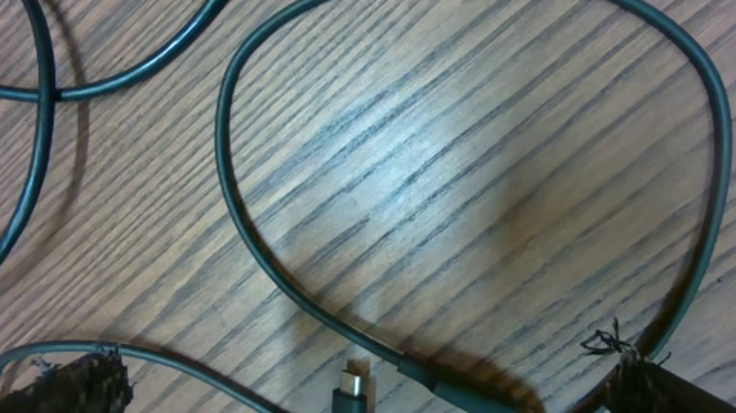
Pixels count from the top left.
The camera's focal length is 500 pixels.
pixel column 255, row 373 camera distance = 7 inches
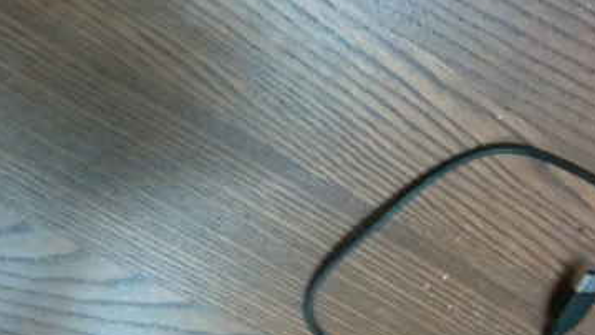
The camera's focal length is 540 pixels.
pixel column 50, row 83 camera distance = 9 inches
